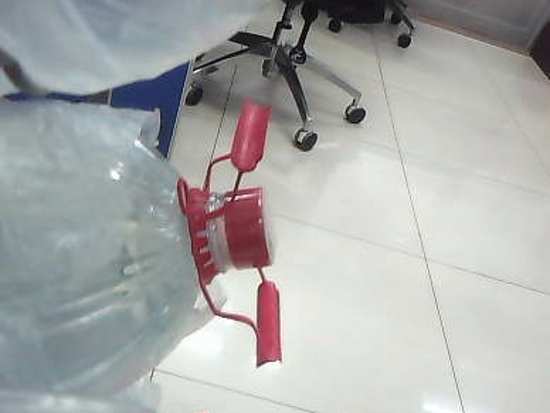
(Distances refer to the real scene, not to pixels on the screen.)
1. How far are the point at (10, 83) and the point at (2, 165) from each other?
Roughly 85 mm
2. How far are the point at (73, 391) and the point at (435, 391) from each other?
Roughly 972 mm
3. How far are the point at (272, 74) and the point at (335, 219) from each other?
Roughly 772 mm
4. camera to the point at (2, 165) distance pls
Roughly 417 mm
